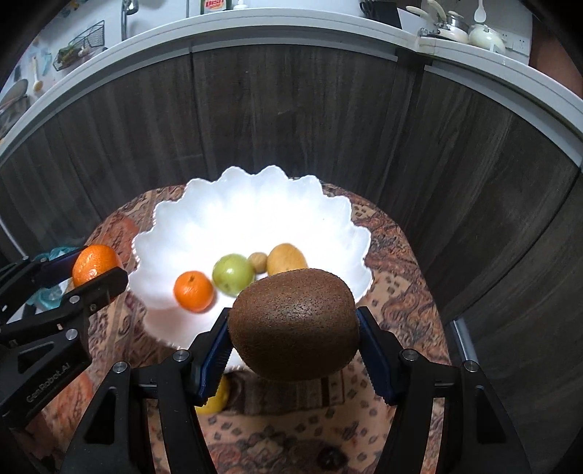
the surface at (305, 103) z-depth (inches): 14.5
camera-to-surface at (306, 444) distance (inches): 6.5
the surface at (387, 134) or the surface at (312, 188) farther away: surface at (387, 134)
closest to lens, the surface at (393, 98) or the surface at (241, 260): surface at (241, 260)
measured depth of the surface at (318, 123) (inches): 16.1
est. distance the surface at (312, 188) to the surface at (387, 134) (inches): 11.5
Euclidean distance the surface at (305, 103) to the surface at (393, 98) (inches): 7.5
